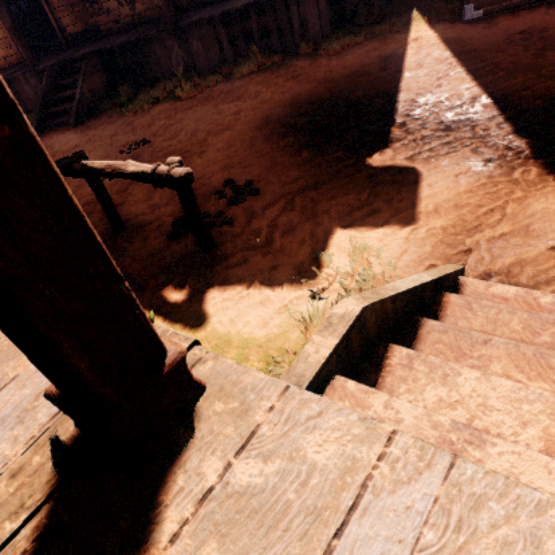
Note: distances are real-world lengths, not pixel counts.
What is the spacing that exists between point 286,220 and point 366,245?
0.93m

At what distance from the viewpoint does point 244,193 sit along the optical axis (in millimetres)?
4813

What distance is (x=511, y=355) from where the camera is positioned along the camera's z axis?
1910 mm

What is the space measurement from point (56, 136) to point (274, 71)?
4.67 meters

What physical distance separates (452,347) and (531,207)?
6.55 ft

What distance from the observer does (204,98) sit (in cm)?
821

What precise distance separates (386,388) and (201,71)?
9.38 metres

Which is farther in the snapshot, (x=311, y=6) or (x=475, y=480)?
(x=311, y=6)

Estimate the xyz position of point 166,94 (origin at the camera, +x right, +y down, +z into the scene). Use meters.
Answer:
(-2.33, -3.75, 9.10)

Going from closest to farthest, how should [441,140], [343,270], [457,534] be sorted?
[457,534] → [343,270] → [441,140]

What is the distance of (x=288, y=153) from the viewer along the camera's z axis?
531cm

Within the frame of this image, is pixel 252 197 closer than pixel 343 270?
No

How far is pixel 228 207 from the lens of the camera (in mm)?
4640

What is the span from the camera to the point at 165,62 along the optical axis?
960 cm

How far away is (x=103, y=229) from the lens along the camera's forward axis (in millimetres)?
5000

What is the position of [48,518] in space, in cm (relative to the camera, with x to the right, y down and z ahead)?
(-71, 74, 121)

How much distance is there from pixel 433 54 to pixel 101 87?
7.04 m

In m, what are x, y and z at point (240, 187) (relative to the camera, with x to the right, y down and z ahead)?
(-0.42, -0.97, 4.78)

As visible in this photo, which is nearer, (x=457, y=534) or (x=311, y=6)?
(x=457, y=534)

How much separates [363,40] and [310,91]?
2.22m

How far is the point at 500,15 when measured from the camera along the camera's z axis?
7.15 m

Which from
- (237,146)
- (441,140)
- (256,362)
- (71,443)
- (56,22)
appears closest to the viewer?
(71,443)

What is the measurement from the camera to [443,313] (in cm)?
240
